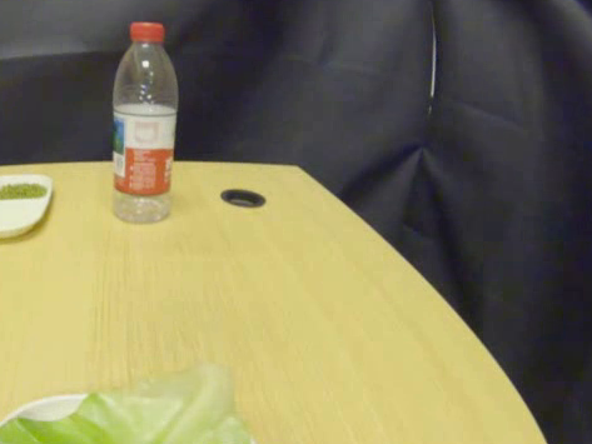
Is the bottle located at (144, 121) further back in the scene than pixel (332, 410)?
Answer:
Yes
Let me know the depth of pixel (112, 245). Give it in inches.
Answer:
It's 13.8 inches away.
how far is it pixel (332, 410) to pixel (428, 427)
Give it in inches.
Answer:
Just about 3.1 inches.
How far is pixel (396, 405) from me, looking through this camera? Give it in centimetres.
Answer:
Maybe 25.1 centimetres.
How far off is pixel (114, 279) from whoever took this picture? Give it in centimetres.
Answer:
The depth is 30.3 centimetres.
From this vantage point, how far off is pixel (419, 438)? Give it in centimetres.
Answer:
I'd estimate 22.7 centimetres.
